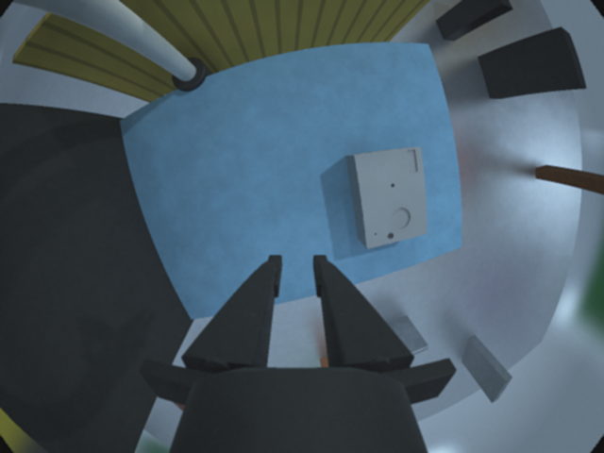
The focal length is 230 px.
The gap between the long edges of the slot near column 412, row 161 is 2 cm.
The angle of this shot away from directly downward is 16°.
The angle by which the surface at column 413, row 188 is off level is 0°.
